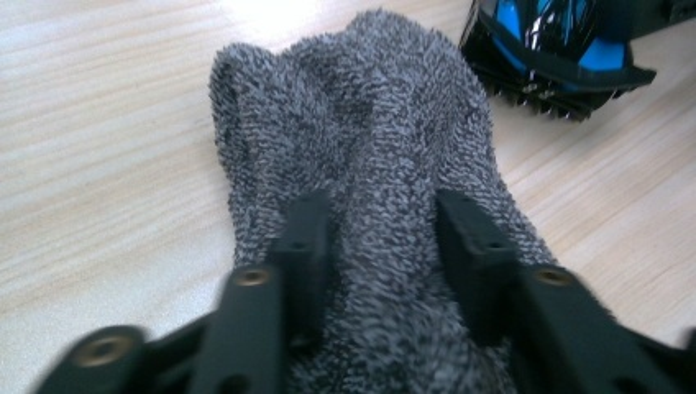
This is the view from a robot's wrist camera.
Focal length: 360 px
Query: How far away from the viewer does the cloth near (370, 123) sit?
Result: around 101 mm
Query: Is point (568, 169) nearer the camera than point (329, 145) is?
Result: no
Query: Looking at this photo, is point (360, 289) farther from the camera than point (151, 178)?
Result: no
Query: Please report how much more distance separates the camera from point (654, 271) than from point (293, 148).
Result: around 27 mm
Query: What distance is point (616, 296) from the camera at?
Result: around 125 mm
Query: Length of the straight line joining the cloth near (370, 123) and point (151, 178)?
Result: around 81 mm
